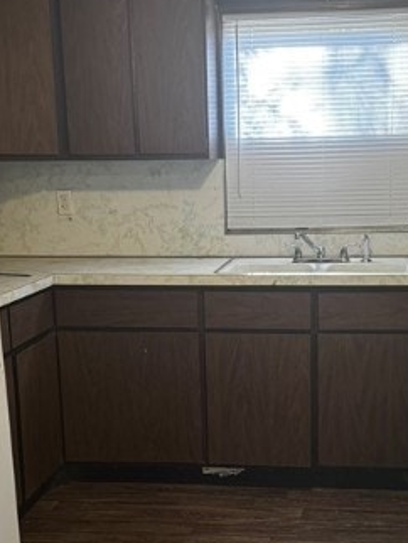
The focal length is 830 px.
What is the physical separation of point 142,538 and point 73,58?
1.99 metres

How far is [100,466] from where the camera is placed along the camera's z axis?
140 inches

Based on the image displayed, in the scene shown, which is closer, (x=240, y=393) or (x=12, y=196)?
(x=240, y=393)

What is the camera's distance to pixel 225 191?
3.85m

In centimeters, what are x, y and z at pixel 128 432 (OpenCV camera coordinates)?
(-31, 68, 347)

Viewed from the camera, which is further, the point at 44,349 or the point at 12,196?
the point at 12,196

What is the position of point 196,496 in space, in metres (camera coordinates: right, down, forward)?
(-0.03, 0.92, 3.34)

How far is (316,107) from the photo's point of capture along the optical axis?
371 cm

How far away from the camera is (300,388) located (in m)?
3.29

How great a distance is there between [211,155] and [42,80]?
0.76 meters

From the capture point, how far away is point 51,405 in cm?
343

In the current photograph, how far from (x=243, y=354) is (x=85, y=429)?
2.49 ft

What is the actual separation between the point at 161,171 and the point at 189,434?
1239mm

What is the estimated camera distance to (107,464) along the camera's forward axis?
3.54 metres

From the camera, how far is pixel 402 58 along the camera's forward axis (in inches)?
142

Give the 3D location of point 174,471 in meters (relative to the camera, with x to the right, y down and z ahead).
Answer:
(-0.13, 0.86, 3.51)

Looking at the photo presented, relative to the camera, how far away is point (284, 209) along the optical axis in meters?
3.81

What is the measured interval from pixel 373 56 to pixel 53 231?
167 centimetres

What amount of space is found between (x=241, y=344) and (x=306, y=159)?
0.96 meters

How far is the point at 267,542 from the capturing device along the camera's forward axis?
290 cm
